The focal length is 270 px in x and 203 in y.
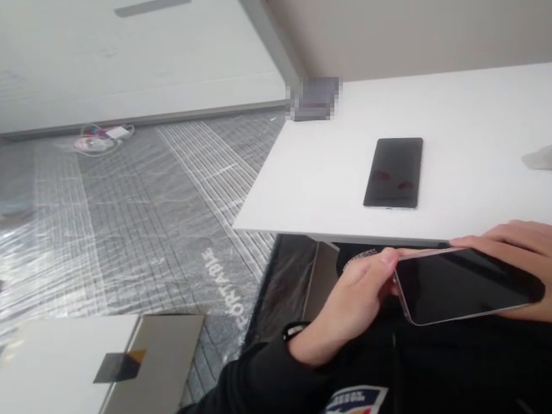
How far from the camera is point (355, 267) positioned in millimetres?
245

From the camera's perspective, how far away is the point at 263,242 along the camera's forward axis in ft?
2.00

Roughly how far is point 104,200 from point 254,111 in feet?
1.86

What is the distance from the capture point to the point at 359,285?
0.744ft

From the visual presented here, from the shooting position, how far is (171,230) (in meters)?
0.78

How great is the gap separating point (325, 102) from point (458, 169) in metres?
0.32

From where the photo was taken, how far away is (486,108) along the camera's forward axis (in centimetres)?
32.9

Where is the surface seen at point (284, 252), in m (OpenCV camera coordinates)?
(0.023, 0.127, 0.604)

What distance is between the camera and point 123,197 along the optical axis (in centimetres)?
95.8

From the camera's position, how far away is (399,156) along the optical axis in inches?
13.52

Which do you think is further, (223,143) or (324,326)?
(223,143)

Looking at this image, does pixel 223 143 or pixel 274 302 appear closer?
pixel 274 302

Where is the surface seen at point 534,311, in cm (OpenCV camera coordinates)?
(20.2, 11.5, 17.4)

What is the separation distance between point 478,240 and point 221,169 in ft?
2.42

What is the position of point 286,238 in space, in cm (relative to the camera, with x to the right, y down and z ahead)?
(2.8, 9.0, 60.9)

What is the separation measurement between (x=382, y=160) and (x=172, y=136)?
2.942 ft

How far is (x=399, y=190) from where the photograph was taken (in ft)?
1.06

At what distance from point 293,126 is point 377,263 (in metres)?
0.41

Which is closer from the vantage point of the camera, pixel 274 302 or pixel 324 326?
pixel 324 326

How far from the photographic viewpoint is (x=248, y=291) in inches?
22.21

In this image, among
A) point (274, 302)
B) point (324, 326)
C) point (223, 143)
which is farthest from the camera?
point (223, 143)

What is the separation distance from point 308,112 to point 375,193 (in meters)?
0.29

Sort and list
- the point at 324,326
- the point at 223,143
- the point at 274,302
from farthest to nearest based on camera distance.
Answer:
the point at 223,143 → the point at 274,302 → the point at 324,326
